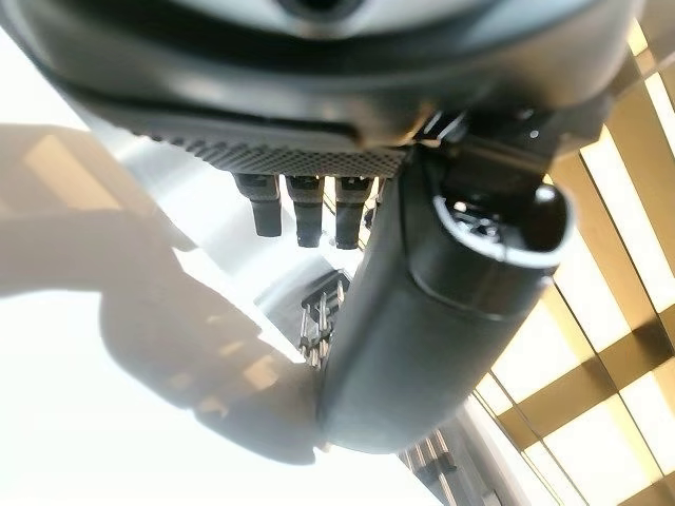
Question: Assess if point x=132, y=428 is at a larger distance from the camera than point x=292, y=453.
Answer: no

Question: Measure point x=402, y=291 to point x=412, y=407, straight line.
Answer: ~3.4cm

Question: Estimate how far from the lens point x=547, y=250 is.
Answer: ~5.0cm

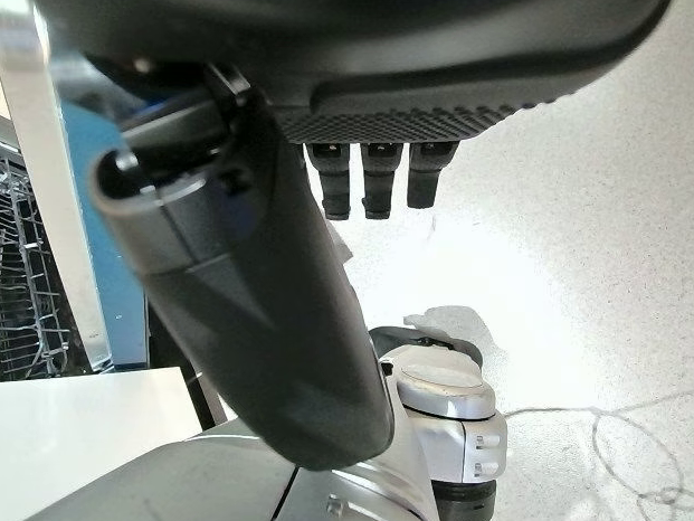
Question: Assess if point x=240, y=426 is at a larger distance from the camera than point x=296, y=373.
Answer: yes

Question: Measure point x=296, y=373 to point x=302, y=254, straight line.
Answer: ~2.6cm

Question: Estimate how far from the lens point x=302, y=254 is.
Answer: ~6.2cm

